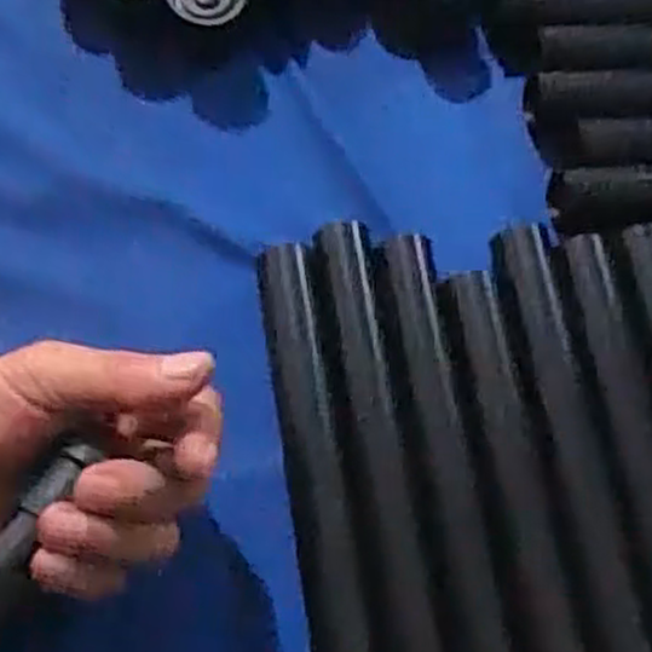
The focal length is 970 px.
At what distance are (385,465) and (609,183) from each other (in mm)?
162

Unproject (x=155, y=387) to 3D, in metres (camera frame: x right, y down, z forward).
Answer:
(-0.053, 0.019, 0.298)

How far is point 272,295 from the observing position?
41.5 cm

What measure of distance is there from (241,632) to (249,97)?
24.3cm

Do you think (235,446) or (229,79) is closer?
(235,446)

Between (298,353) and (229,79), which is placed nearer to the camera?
(298,353)

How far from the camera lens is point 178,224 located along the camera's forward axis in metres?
0.43

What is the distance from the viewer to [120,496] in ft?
0.99

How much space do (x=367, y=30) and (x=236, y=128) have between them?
0.270ft

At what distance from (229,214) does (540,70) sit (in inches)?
6.41

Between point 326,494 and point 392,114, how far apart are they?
180 millimetres

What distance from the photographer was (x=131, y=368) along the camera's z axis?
304mm

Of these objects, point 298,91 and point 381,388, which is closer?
point 381,388

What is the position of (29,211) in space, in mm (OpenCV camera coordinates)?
(-131, -51, 421)

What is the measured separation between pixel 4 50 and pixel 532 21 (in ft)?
0.82

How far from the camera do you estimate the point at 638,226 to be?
1.410 feet

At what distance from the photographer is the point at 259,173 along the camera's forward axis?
0.44 meters

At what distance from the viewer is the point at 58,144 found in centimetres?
43.5

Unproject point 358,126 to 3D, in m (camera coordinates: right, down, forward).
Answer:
(0.014, -0.091, 0.453)

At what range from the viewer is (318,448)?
40.2 cm

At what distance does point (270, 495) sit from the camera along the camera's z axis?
1.285 ft
